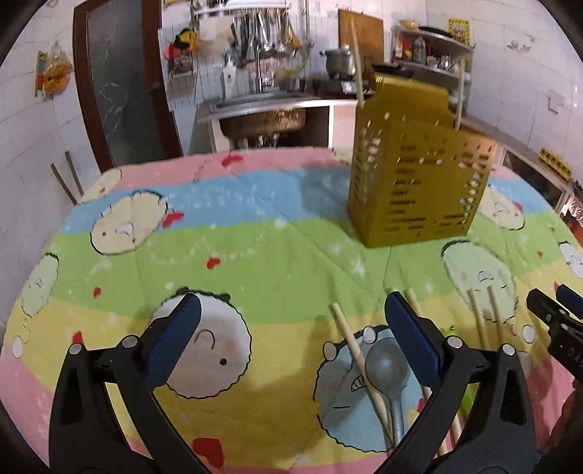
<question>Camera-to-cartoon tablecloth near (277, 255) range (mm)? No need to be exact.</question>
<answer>214 mm.</answer>
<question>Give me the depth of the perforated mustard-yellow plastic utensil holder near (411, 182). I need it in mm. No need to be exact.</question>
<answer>176 mm.</answer>
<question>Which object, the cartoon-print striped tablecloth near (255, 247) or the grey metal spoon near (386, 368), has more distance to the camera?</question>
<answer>The cartoon-print striped tablecloth.</answer>
